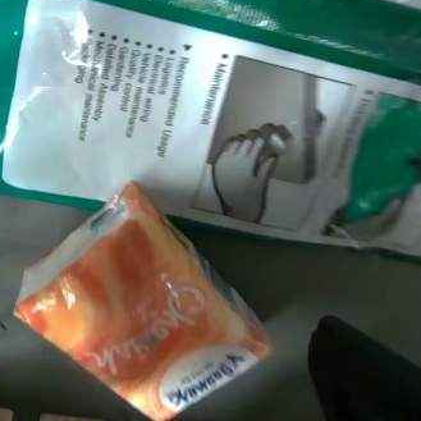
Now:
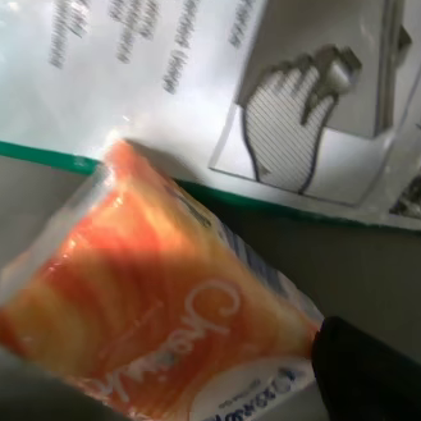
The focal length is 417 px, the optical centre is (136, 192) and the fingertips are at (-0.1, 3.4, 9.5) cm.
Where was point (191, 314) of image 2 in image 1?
[170, 309]
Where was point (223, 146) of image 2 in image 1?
[199, 192]
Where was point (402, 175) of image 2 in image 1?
[327, 208]
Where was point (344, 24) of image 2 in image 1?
[278, 109]
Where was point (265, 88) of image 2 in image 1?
[227, 152]
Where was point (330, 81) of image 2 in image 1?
[271, 146]
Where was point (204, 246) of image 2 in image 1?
[183, 261]
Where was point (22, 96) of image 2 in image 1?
[56, 161]
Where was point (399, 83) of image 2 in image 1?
[319, 146]
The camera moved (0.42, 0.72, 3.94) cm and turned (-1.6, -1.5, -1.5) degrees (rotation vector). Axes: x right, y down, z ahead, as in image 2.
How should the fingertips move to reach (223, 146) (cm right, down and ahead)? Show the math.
In image 1: (199, 192)
Lens distortion: small
Corrected for the turn = (199, 192) rotated by (1.6, 1.5, 1.5) degrees = (210, 182)
Parallax in y = 182 - 146 = 36 px
Pixels from centre = 182 - 192 = -10 px
Depth = (focal length * move down - pixels from centre * move ahead) / parallax = (417 * 0.72 - (-10) * 3.94) / 36 = (300.24 - (-39.4)) / 36 = 339.64 / 36 = 9.4 cm
Right of the camera = (x - centre x) * depth / focal length = (223 - 136) * 9.4 / 417 = 2.0 cm
Down from the camera = (y - centre y) * depth / focal length = (146 - 192) * 9.4 / 417 = -1.0 cm
Offset = (right, down, depth) - fingertips = (2.0, -1.0, 9.4) - (-0.1, 3.4, 9.5) = (2.1, -4.4, -0.1) cm
Would closing now pinch that exact spot? no
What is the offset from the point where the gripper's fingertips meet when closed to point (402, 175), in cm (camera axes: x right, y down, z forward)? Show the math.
In image 1: (327, 208)
Lens distortion: small
Corrected for the turn = (327, 208) rotated by (1.6, 1.5, 1.5) degrees = (340, 202)
Parallax in x = 340 - 402 = -62 px
Pixels from centre = 340 - 136 = 204 px
Depth = (focal length * move right - pixels from centre * move ahead) / parallax = (417 * 0.42 - 204 * 3.94) / (-62) = (175.14 - 803.76) / (-62) = -628.62 / (-62) = 10.1 cm
Right of the camera = (x - centre x) * depth / focal length = (402 - 136) * 10.1 / 417 = 6.4 cm
Down from the camera = (y - centre y) * depth / focal length = (175 - 192) * 10.1 / 417 = -0.4 cm
Offset = (right, down, depth) - fingertips = (6.4, -0.4, 10.1) - (-0.1, 3.4, 9.5) = (6.5, -3.8, 0.6) cm
Would closing now pinch that exact spot? no
